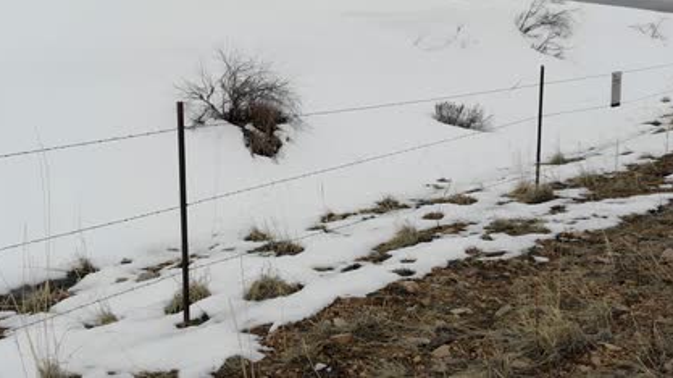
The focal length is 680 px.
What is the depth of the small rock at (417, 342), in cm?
444.1
